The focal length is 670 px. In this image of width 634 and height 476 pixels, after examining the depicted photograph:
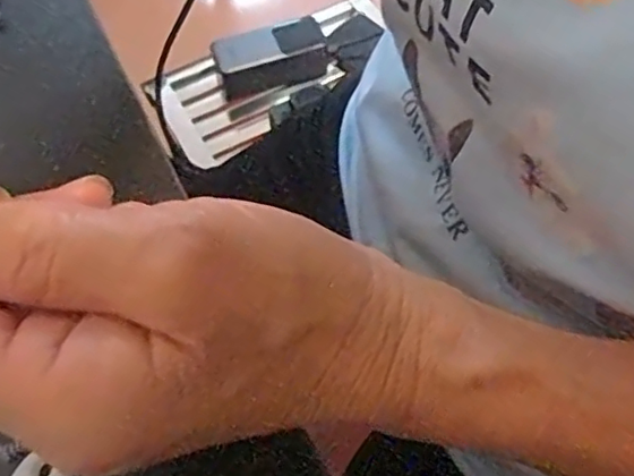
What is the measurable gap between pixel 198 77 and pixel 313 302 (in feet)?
2.417

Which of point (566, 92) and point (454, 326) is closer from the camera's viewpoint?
point (454, 326)

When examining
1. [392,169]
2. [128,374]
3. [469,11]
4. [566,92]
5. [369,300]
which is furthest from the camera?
[392,169]

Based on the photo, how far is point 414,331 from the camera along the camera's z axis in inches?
6.19

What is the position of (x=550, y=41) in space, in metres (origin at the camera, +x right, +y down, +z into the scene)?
(0.063, -0.053, 0.180)

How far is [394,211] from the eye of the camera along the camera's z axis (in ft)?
1.023

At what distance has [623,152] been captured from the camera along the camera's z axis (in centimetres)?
16.8

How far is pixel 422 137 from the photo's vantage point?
0.981ft

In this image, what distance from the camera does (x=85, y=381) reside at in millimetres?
133

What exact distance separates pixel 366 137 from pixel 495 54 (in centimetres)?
14.2

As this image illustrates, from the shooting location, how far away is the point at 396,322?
15.7 centimetres

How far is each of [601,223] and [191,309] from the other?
0.123 m

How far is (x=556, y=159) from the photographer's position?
0.195 metres

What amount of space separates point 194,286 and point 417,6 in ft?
0.474

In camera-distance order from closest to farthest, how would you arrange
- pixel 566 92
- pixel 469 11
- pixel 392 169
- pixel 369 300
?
pixel 369 300
pixel 566 92
pixel 469 11
pixel 392 169

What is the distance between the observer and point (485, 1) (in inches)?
7.72

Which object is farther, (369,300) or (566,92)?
(566,92)

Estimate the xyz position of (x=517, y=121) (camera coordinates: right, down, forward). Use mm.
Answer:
(62, -36, 205)

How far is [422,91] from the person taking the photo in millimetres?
264

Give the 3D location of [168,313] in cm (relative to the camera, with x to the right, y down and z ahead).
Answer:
(-2.9, 1.5, 13.5)

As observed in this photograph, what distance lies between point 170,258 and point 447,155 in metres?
0.151

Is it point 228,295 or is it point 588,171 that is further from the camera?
point 588,171

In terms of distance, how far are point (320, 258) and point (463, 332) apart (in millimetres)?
39
